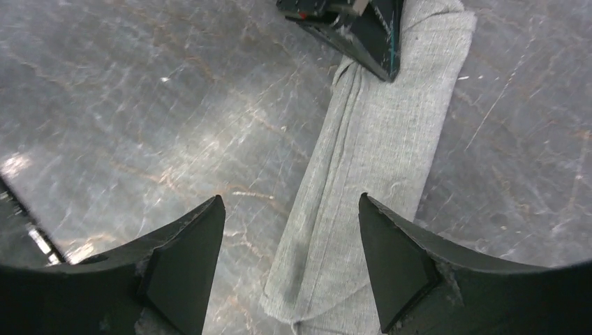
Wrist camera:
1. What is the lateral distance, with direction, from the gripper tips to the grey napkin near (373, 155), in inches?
The side-to-side move that centers the gripper on the grey napkin near (373, 155) is 2.4 inches to the right.
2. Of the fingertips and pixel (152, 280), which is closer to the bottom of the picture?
Pixel (152, 280) is closer to the bottom edge than the fingertips.
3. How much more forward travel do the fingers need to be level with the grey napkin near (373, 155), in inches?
To be level with the grey napkin near (373, 155), the gripper must still advance 2.8 inches.
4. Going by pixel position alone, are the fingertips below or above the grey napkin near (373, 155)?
The fingertips appear below the grey napkin near (373, 155) in the camera image.
